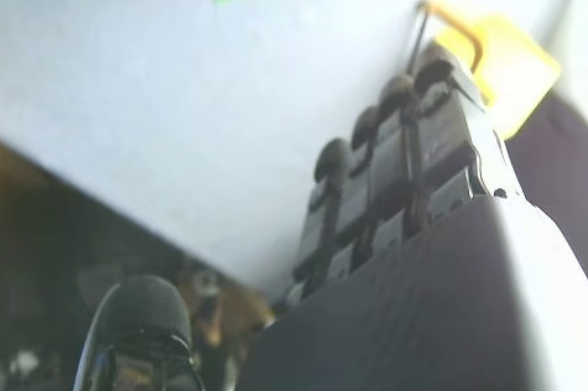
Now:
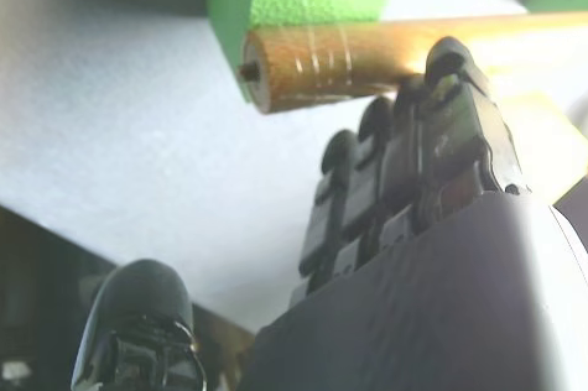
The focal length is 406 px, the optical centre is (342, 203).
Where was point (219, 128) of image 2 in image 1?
[197, 56]
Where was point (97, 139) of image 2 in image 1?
[85, 69]
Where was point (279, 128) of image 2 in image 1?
[254, 56]
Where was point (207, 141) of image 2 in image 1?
[187, 72]
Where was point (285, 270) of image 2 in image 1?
[278, 217]
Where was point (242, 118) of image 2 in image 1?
[217, 45]
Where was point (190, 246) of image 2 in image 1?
[184, 189]
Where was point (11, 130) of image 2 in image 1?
[7, 60]
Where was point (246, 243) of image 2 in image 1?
[237, 186]
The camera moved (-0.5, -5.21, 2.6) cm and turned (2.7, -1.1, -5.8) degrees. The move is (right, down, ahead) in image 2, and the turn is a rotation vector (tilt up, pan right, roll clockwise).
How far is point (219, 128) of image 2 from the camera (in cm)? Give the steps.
In image 1: (197, 56)
Lens distortion: small
Corrected for the turn = (197, 56) rotated by (-2.7, 1.1, 5.8) degrees = (222, 65)
Parallax in y = 65 - 128 = -63 px
Pixels from centre = 65 - 203 = -138 px
Depth = (focal length * move down - pixels from centre * move ahead) / parallax = (406 * (-5.21) - (-138) * 2.6) / (-63) = (-2115.26 - (-358.8)) / (-63) = -1756.46 / (-63) = 27.9 cm
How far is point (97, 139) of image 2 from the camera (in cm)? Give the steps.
In image 1: (85, 69)
Lens distortion: small
Corrected for the turn = (85, 69) rotated by (-2.7, 1.1, 5.8) degrees = (113, 67)
Parallax in y = 67 - 139 = -72 px
Pixels from centre = 67 - 203 = -136 px
Depth = (focal length * move down - pixels from centre * move ahead) / parallax = (406 * (-5.21) - (-136) * 2.6) / (-72) = (-2115.26 - (-353.6)) / (-72) = -1761.66 / (-72) = 24.5 cm
